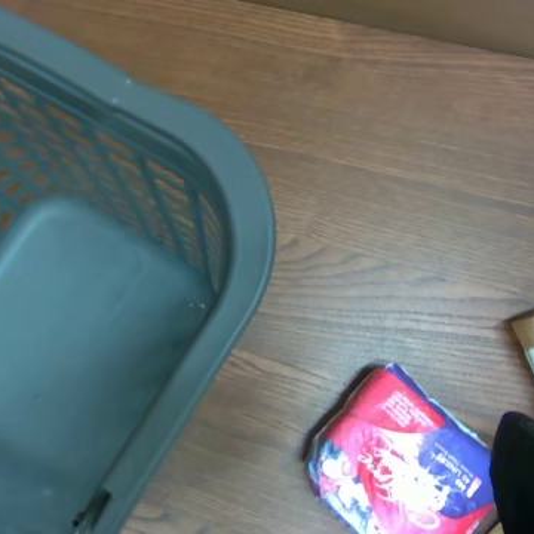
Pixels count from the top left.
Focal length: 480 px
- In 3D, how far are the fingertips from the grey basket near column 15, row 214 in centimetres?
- 43.9 centimeters
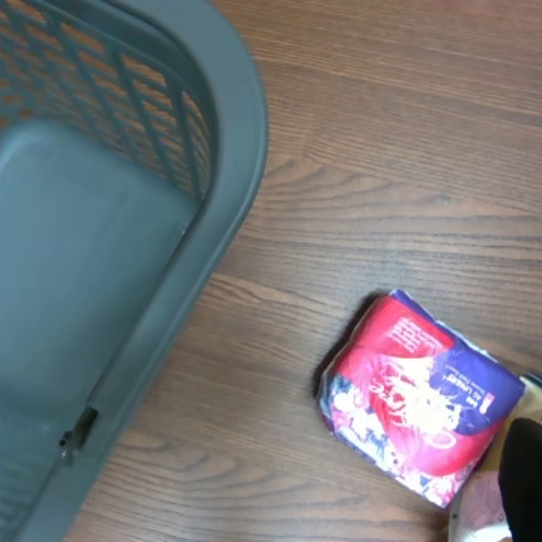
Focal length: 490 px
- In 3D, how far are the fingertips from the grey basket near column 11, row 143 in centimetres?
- 44.2 centimeters
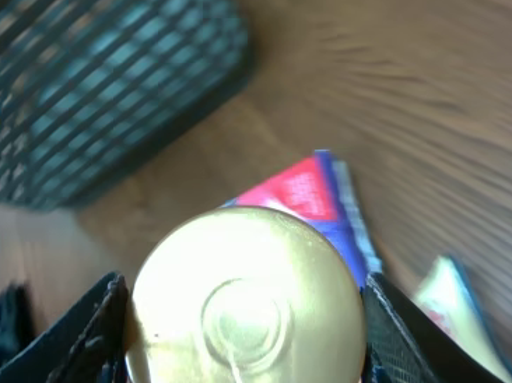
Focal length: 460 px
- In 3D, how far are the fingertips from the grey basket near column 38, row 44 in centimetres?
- 33.3 centimeters
